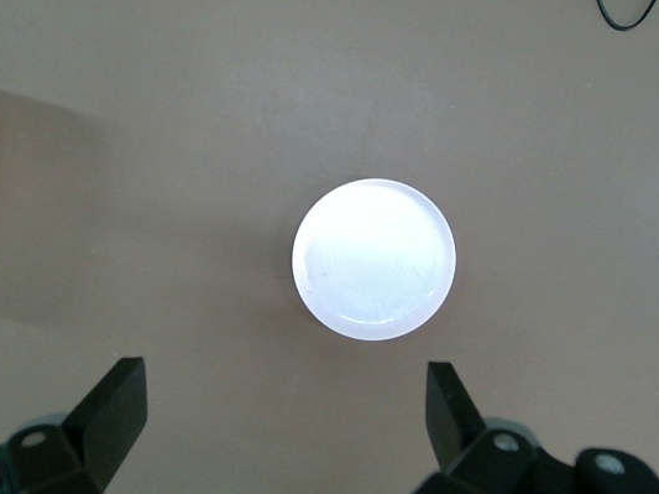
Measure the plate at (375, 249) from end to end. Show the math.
Actual size ≈ 18.5 cm
Edge pixels: (316, 316), (431, 202)
Size in pixels = √((431 - 316)² + (316 - 202)²) = 162 px
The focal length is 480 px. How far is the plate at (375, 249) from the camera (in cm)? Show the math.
Depth = focal length · actual size / size in pixels = 480 · 18.5 / 162 = 54.8 cm
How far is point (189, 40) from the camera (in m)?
0.537
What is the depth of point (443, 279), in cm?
54.5
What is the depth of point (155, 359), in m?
0.566
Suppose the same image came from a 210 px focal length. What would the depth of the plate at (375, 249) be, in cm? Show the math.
Depth = focal length · actual size / size in pixels = 210 · 18.5 / 162 = 24.0 cm
